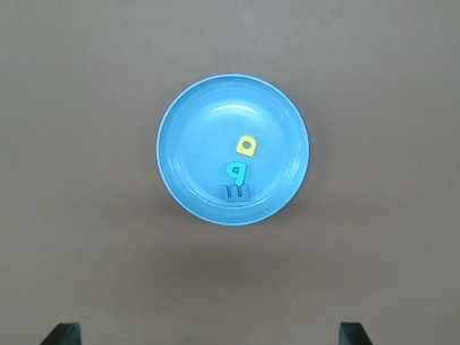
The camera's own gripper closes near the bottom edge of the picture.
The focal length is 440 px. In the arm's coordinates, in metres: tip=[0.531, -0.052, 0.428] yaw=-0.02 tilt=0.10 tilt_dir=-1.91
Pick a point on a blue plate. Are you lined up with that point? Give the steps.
Blue plate: at (231, 148)
Spot straight below the gripper: (241, 156)
Gap right in the picture ≈ -0.013 m
Gap up in the picture ≈ 0.011 m
Picture right, in the arm's axes = (cos(yaw), sin(yaw)) = (cos(-0.02), sin(-0.02)) = (1.000, -0.020)
Picture up, in the arm's axes = (-sin(yaw), cos(yaw)) = (0.020, 1.000)
Move = gap right · picture right + gap up · picture up = -0.013 · (1.000, -0.020) + 0.011 · (0.020, 1.000) = (-0.013, 0.011) m
Goal = tip + move = (0.531, -0.052) + (-0.013, 0.011) = (0.518, -0.041) m
Distance to move = √((-0.013)² + 0.011²) = 0.017 m
Lined up (within 0.02 m)? 0.017 < 0.02, so yes
